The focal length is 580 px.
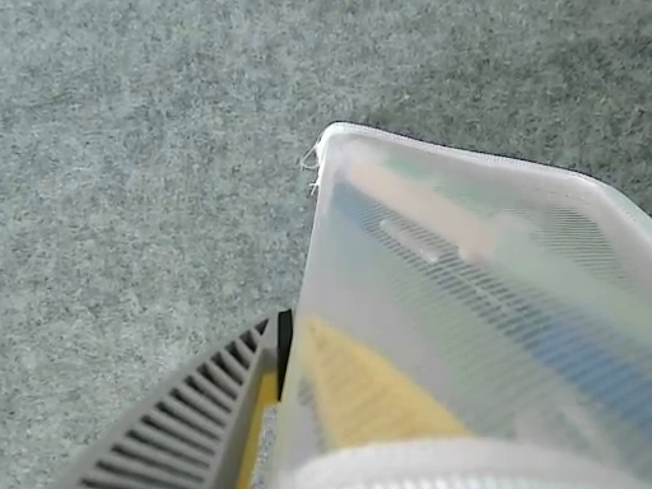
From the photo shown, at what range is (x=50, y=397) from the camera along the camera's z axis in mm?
261

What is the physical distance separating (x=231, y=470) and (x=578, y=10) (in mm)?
205

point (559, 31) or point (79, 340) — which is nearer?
point (559, 31)

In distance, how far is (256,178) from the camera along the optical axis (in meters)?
0.23

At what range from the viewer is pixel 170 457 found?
70 mm

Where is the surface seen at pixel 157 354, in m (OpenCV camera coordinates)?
(-0.074, 0.048, 0.252)

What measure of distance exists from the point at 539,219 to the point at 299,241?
3.64 inches

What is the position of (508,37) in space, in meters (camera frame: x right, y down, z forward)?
(0.067, -0.076, 0.212)

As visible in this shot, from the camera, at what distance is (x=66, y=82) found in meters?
0.22

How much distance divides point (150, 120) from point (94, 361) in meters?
0.11

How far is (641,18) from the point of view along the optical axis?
21.1 centimetres

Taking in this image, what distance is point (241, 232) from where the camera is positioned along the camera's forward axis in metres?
0.24

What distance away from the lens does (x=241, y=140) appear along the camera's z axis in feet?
0.74

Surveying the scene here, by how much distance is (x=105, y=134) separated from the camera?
0.23m

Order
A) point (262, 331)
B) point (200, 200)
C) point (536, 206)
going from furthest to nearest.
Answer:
point (200, 200) → point (536, 206) → point (262, 331)

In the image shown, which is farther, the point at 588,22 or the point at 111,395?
the point at 111,395
